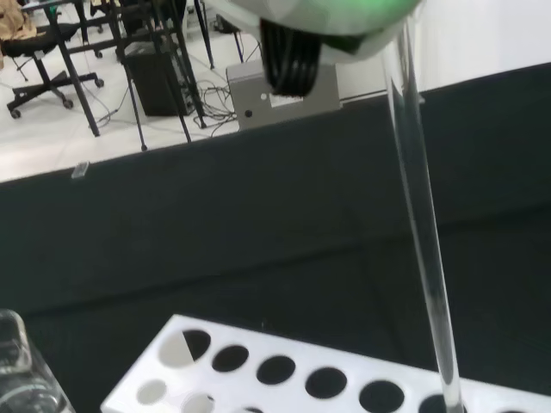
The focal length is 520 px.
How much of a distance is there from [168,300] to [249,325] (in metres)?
0.091

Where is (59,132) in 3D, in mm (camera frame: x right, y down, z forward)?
(-1328, -454, 3228)

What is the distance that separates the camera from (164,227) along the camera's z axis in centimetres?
59.5

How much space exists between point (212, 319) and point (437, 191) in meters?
0.269

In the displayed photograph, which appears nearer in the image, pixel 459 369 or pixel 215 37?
pixel 459 369

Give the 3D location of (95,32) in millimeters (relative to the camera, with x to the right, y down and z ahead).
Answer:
(-1482, -1430, 4323)

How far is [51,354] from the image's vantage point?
0.453 metres

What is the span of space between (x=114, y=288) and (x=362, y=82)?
2.226 meters

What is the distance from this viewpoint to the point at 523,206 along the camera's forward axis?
1.647ft

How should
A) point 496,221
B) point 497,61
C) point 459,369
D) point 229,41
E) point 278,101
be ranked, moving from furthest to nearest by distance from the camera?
1. point 229,41
2. point 278,101
3. point 497,61
4. point 496,221
5. point 459,369

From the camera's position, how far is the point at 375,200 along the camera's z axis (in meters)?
0.557

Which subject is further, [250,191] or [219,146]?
[219,146]

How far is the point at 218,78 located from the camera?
11.649ft

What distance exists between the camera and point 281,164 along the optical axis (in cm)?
66.9

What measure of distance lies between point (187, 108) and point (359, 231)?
106.70 inches

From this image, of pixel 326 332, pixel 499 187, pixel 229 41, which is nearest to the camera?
pixel 326 332

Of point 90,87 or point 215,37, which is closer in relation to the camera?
point 90,87

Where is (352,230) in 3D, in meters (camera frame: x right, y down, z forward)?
(0.074, 0.023, 0.520)

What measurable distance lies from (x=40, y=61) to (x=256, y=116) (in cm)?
235.7

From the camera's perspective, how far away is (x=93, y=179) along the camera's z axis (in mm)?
742

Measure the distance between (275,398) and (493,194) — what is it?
1.175 feet

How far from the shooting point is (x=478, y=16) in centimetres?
117.0

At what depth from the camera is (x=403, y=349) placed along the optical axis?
38.4cm
